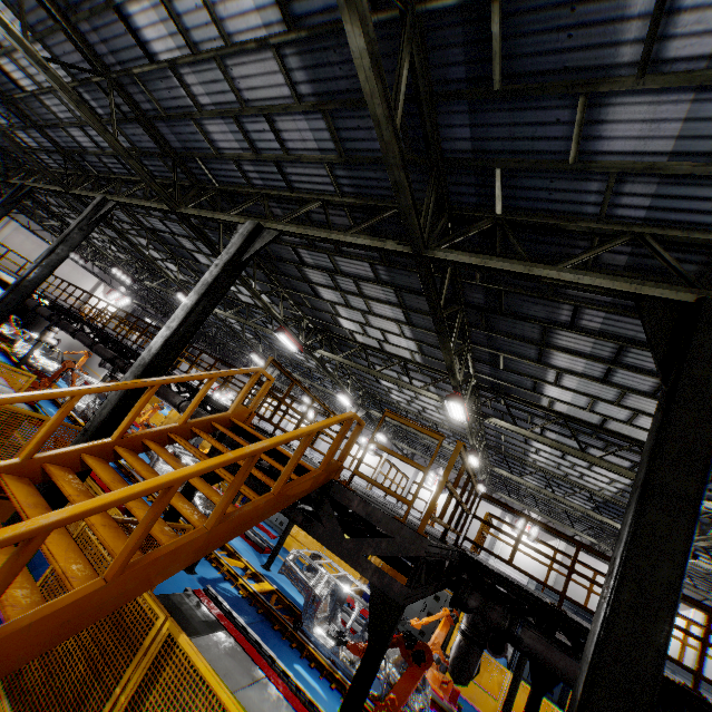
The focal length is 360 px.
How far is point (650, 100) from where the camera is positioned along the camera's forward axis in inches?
147

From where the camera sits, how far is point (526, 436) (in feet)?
36.4

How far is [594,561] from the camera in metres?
26.6

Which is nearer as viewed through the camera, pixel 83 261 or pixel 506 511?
pixel 83 261

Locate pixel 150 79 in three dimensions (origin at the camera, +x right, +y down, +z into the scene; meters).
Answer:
(-4.29, -5.80, 7.46)

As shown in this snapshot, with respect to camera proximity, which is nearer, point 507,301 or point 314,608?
point 507,301

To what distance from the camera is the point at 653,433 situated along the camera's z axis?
12.1 ft

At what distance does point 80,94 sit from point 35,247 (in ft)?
97.3

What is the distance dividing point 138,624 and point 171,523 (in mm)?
2166

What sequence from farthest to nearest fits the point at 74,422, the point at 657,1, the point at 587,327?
the point at 74,422, the point at 587,327, the point at 657,1

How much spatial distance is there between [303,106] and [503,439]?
1530cm

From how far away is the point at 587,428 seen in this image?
10760 mm

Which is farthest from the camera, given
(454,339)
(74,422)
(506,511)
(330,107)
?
(506,511)

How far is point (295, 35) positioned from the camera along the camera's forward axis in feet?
16.3

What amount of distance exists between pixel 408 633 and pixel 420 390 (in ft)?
25.0

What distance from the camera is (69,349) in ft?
91.9

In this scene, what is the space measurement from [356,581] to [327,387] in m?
19.0

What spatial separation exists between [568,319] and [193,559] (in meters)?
7.56

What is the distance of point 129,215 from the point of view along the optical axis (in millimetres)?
15706

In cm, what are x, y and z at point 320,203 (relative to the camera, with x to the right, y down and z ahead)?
(-78, -336, 782)

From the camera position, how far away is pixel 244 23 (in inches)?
209

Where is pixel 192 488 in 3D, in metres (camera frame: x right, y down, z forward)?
(-2.82, 2.29, 6.16)

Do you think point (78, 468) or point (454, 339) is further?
point (454, 339)
